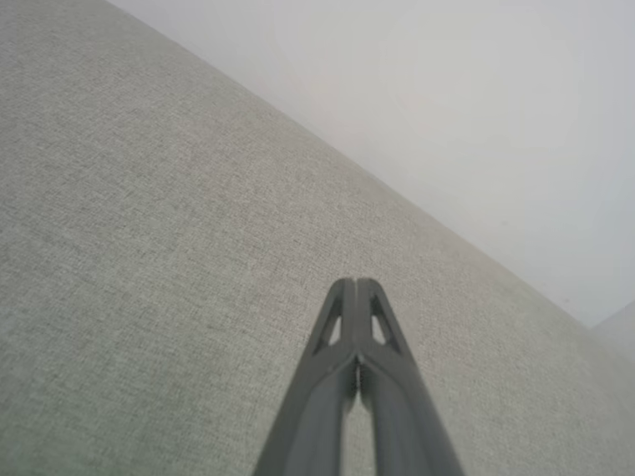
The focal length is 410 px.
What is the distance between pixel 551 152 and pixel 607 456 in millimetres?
441

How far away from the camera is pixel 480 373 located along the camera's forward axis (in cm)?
29.1

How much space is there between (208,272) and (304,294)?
0.191 ft

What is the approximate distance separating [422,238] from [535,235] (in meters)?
0.406

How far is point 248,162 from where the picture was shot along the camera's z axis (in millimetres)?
321

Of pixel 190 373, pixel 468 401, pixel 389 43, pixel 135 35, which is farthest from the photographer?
pixel 389 43

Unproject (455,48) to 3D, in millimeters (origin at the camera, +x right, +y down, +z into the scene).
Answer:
(191, -264, 539)

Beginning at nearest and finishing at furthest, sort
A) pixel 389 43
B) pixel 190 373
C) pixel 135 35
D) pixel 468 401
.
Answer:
pixel 190 373
pixel 468 401
pixel 135 35
pixel 389 43

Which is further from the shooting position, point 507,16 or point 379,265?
point 507,16

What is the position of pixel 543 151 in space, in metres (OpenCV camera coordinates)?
(0.351, -0.136, 0.599)

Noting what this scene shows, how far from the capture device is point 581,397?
0.353m

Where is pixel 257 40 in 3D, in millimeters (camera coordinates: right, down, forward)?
(-85, -282, 579)

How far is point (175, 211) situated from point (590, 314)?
0.830 m

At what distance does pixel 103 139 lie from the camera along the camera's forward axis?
25.8 cm

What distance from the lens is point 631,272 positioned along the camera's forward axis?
0.695 meters

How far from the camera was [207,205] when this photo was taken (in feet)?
0.859

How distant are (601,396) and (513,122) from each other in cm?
39.0

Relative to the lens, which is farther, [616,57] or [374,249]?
[616,57]

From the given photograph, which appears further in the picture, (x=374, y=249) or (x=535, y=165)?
(x=535, y=165)

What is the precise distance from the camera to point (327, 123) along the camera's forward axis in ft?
2.072

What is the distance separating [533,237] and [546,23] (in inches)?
13.90

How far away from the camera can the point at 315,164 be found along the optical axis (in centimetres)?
38.3

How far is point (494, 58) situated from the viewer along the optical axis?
53.5 cm
